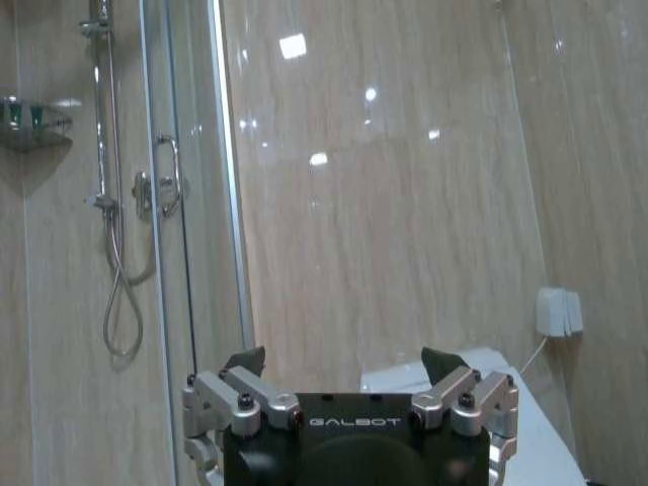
1. What's the extra depth of the point at 64,236 beyond the shower door handle at pixel 177,166, in m?
That's about 0.43 m.
2. Guess how far the point at 134,435 is from the lens. Measure in m.
Estimated at 1.26 m.
3. What's the distance from my viewpoint to the point at 337,59, in m?
The depth is 1.34 m.
